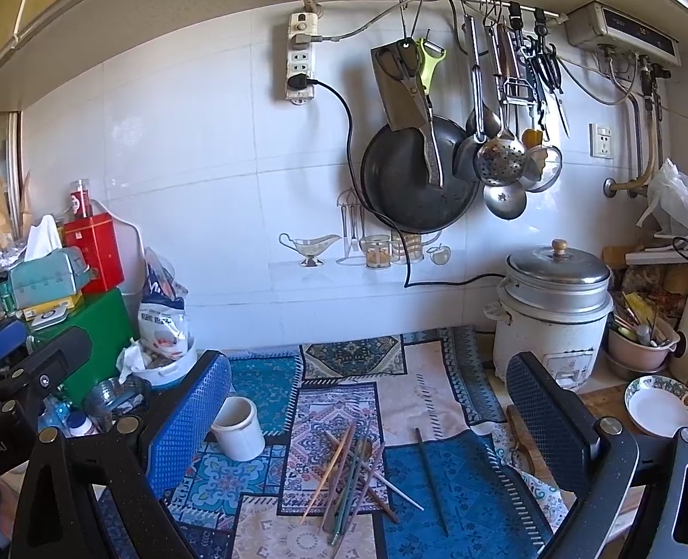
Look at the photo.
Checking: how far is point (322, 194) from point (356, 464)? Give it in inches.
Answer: 20.8 inches
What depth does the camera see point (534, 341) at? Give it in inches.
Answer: 21.0 inches
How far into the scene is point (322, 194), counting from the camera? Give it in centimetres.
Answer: 67.6 centimetres
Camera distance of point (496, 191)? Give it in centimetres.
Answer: 59.9 centimetres
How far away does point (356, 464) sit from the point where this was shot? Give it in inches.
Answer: 19.4 inches
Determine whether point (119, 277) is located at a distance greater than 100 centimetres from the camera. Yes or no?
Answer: No
